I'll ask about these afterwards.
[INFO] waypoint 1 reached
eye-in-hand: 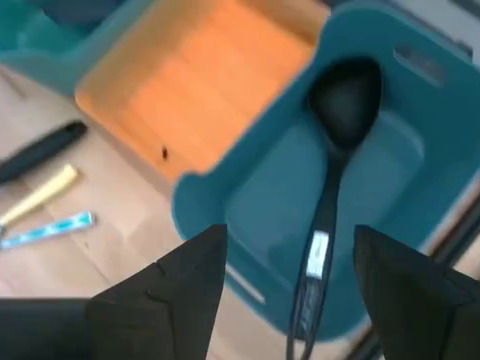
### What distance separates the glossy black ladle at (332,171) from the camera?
34.4 centimeters

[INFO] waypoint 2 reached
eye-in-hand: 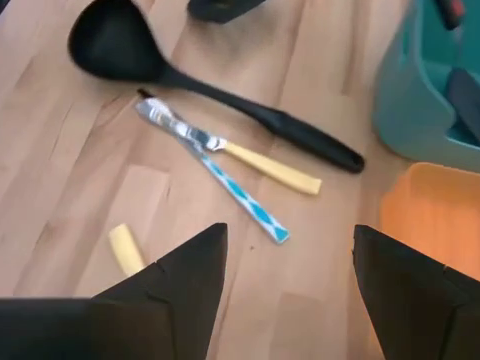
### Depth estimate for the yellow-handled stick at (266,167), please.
34.3 centimeters

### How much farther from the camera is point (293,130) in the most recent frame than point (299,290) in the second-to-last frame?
10.7 centimeters

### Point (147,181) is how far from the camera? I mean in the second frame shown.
33.6 centimeters

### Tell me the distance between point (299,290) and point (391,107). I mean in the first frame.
25.0 centimeters

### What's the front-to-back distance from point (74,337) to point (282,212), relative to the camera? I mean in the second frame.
29.9 centimeters

